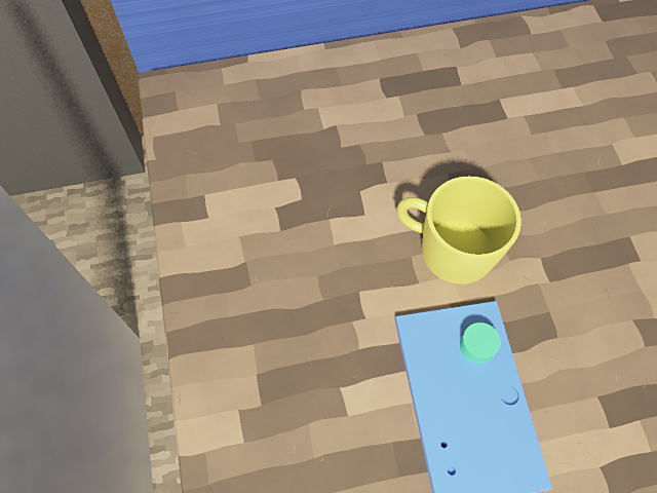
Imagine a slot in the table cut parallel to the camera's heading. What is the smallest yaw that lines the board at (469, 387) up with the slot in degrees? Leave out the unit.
10

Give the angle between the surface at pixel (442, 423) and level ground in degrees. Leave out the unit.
0

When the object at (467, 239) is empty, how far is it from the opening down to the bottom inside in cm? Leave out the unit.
7

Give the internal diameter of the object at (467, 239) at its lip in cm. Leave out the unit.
8

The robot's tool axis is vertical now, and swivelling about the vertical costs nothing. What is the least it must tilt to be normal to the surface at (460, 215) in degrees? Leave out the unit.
84

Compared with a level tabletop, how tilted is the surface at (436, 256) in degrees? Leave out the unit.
86

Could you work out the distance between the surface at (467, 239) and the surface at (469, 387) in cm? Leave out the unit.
15

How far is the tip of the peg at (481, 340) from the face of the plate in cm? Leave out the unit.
2

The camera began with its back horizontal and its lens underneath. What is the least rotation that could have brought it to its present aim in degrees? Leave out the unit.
26

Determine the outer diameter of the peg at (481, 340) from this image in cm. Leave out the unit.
3

